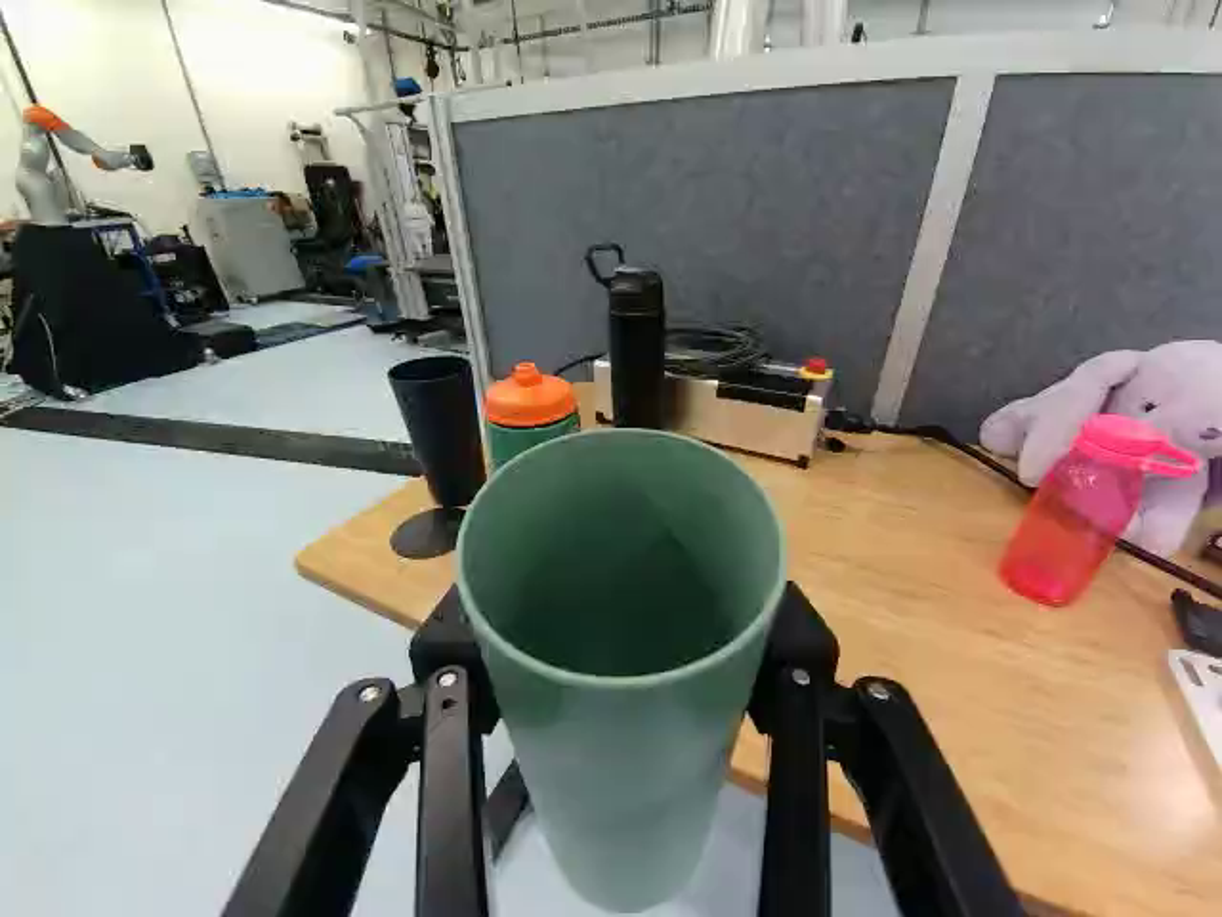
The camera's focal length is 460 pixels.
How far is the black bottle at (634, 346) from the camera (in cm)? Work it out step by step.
Actual size ≈ 6.8 cm
Edge pixels: (610, 346), (665, 346)
Size in pixels = 665 - 610 = 55 px
Distance = focal length × actual size / size in pixels = 460 × 6.8 / 55 = 56.9 cm
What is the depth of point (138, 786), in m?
0.853
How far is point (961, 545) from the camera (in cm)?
48.1
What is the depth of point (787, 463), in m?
0.632
